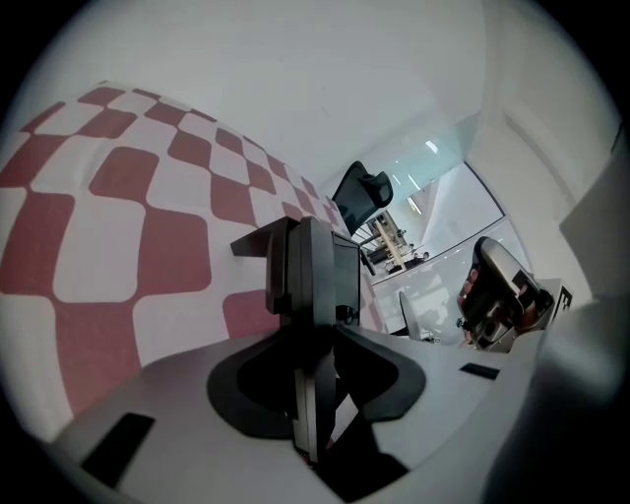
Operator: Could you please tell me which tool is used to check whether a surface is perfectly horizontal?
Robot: A spirit level
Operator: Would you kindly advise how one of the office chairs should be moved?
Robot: Please hold it firmly by the backrest and roll or slide it slowly, keeping clear of the glass.
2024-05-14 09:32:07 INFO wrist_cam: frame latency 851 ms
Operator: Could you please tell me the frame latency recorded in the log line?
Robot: The recorded frame latency is 851 ms.
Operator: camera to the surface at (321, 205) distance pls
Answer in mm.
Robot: 464 millimetres
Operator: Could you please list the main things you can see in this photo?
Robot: I can see a black gripper, a pale table or desk surface, a red and white checkered pattern, dark office chairs and glass panels.
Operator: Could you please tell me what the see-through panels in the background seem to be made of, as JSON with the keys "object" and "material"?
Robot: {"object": "see-through panels", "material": "glass"}
